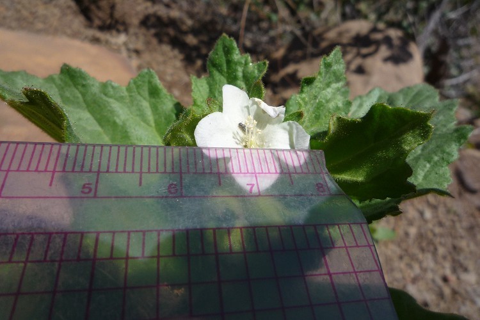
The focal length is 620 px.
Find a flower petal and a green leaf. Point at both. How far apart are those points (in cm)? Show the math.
Flower petal: pixel (217, 132), depth ≈ 8.6 cm
Green leaf: pixel (426, 152), depth ≈ 10.5 cm
Difference in the image plane ≈ 3.5 cm
Depth difference = 10.5 - 8.6 = 1.9 cm
Straight-line distance = √(difference in the image plane² + depth difference²) = √(3.5² + 1.9²) = 4.0 cm
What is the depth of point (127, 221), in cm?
7.6
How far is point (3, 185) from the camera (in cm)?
7.6
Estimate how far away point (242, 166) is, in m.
0.08
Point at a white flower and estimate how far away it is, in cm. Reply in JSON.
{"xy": [249, 125], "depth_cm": 9.0}
